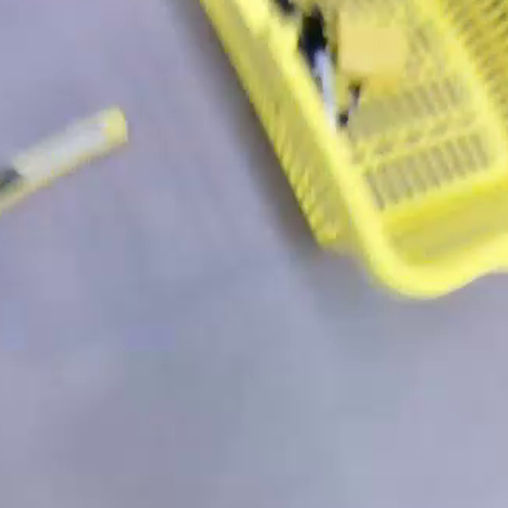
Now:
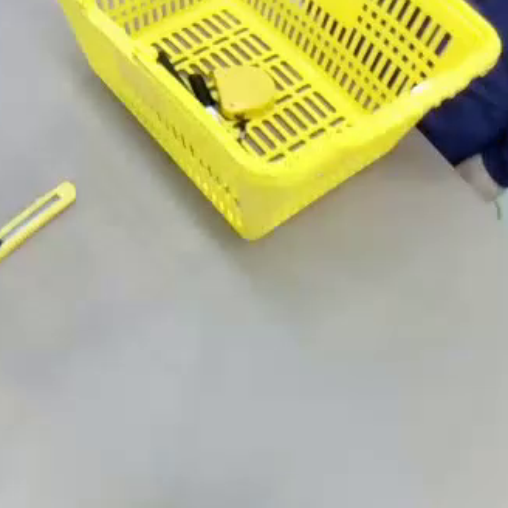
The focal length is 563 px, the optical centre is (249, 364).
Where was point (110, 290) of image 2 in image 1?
[148, 268]
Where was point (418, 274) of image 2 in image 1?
[496, 332]
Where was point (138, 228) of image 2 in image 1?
[197, 195]
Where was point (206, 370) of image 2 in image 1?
[239, 390]
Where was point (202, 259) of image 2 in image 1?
[265, 255]
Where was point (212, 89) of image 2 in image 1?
[330, 36]
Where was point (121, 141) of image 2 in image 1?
[199, 72]
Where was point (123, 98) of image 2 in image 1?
[214, 20]
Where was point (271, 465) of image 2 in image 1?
[283, 505]
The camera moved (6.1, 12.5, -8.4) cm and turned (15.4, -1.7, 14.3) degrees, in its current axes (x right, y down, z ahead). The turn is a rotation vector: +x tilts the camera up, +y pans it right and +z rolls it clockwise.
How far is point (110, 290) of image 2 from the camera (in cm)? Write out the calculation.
Match in image 1: (148, 268)
Lens distortion: small
Without the rotation = (148, 268) rotated by (-15.4, 1.7, -14.3) degrees = (164, 445)
Shift in y = 445 - 290 = 155 px
Pixels from centre = 445 - 364 = 81 px
Depth = (focal length · move down - pixels from centre · move ahead) / shift = (563 · 12.5 - 81 · (-8.4)) / 155 = (7037.5 - (-680.4)) / 155 = 7717.9 / 155 = 49.8 cm
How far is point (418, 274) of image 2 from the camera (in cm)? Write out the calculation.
Match in image 1: (496, 332)
Lens distortion: too large to triangulate
Depth ≈ 52.1 cm
